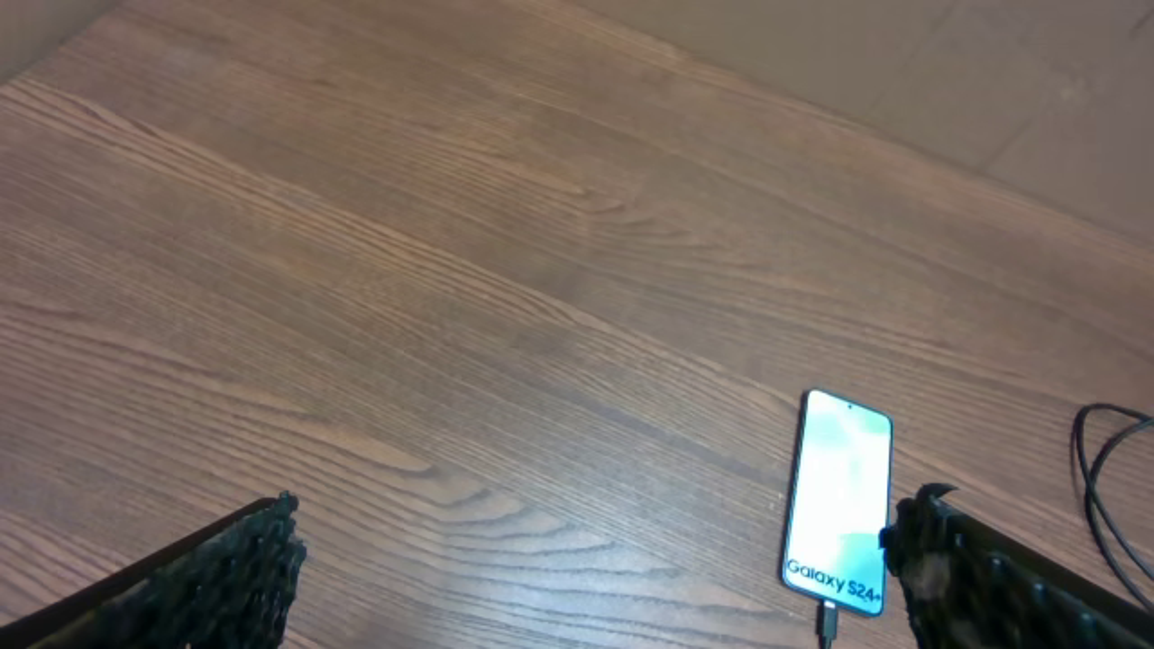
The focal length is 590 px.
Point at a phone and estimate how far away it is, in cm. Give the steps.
Pixel: (839, 503)
Opposite edges: (832, 601), (843, 399)
Apparent span = sqrt((843 - 832)**2 + (601 - 399)**2) = 202 px
Real span ~ 15.4 cm
Distance = focal length * real span / apparent span = 590 * 15.4 / 202 = 45.0 cm
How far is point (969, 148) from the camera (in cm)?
64.8
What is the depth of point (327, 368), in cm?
41.8
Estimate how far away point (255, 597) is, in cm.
8.3
